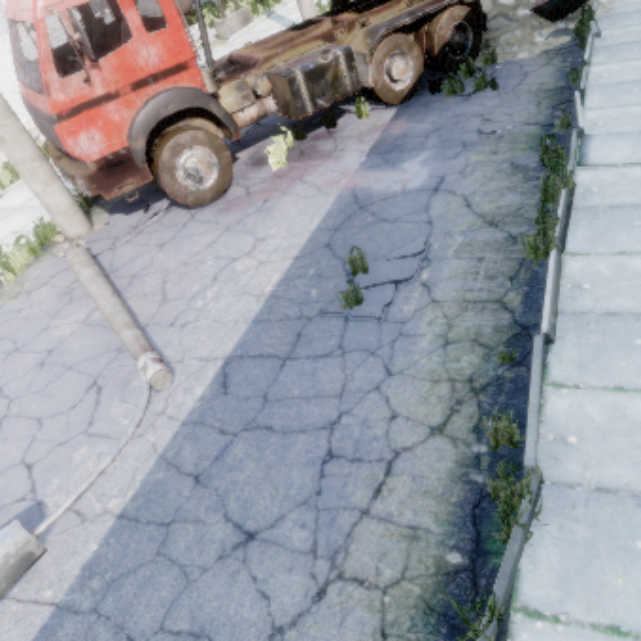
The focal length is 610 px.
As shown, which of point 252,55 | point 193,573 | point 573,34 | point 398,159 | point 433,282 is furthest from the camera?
point 573,34

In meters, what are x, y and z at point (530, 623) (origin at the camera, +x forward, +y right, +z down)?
(3.87, 1.35, 1.91)

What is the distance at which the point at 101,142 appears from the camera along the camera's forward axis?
900 centimetres

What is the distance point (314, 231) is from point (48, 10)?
178 inches

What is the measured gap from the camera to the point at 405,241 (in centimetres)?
775

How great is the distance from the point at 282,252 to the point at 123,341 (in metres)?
2.41

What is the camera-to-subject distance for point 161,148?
963 cm

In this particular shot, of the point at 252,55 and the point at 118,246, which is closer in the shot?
the point at 118,246

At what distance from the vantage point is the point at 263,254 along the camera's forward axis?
336 inches

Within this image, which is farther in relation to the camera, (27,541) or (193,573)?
(27,541)

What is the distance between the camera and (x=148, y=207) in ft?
36.3

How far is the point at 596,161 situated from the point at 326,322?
4.34 meters

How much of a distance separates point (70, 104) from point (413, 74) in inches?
245

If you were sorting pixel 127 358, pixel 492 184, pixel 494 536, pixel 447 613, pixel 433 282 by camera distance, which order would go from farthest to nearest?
pixel 492 184, pixel 127 358, pixel 433 282, pixel 494 536, pixel 447 613

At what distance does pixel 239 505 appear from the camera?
5293mm

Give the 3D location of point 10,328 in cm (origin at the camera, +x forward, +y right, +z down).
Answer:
(897, -438, 8)

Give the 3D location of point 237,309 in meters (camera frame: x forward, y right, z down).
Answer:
(7.65, -1.01, -0.16)

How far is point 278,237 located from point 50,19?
12.5m

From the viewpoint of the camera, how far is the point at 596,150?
26.4 feet

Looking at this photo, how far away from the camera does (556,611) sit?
387 centimetres

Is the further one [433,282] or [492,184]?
[492,184]

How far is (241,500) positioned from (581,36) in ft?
35.4

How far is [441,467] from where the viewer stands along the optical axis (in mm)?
4956
